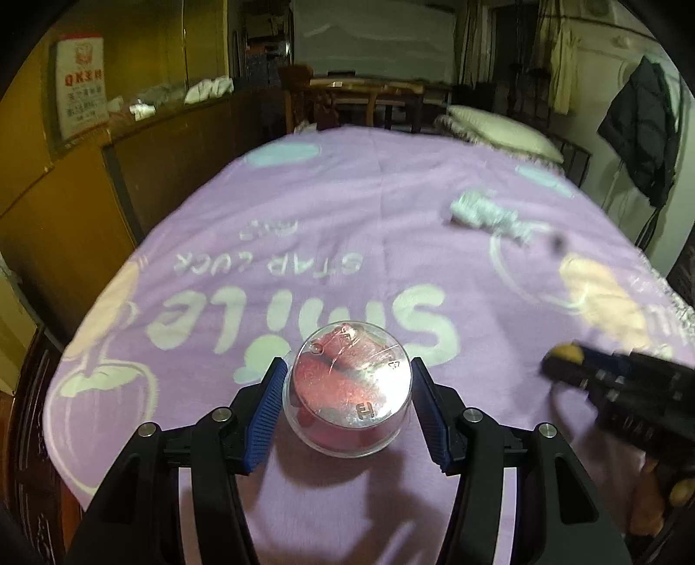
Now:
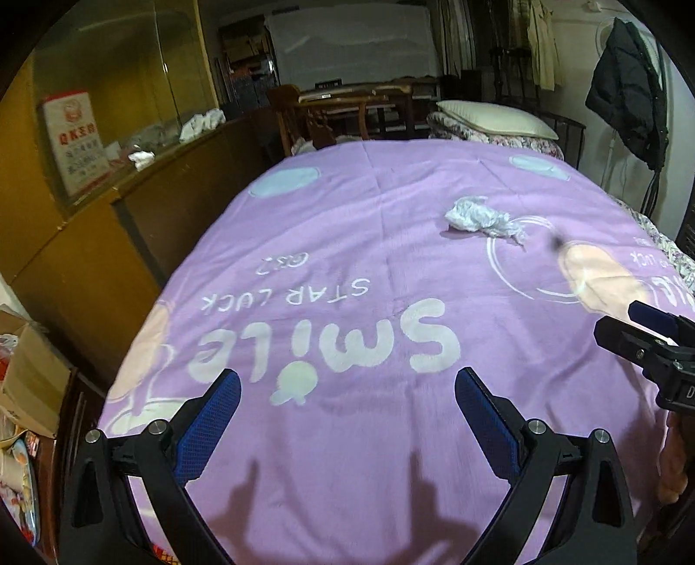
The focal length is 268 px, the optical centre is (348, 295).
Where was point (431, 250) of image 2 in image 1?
[432, 237]
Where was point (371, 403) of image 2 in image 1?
hidden
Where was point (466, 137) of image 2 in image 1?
[472, 144]
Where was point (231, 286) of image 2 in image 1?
[209, 248]
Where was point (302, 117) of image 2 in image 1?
[310, 102]
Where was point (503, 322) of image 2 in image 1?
[505, 322]
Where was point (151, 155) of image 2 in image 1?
[152, 110]
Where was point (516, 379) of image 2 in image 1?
[518, 384]
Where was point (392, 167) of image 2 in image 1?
[397, 155]
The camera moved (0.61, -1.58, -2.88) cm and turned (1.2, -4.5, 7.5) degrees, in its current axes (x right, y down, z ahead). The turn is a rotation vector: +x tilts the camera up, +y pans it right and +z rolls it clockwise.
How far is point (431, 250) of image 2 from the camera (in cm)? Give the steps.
Match in image 1: (432, 237)
Lens distortion: small
Without the rotation = (432, 237) rotated by (-1.2, 4.5, -7.5) degrees = (447, 229)
Shift in y = 229 − 250 = -21 px
Pixels from centre = 229 − 295 = -66 px
Depth = (focal length × move down − pixels from centre × move ahead) / shift = (268 × (-1.58) − (-66) × (-2.88)) / (-21) = (-423.44 − 190.08) / (-21) = -613.52 / (-21) = 29.2 cm
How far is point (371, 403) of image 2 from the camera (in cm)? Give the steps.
Match in image 1: hidden, so can't triangulate
Depth ≈ 17.8 cm
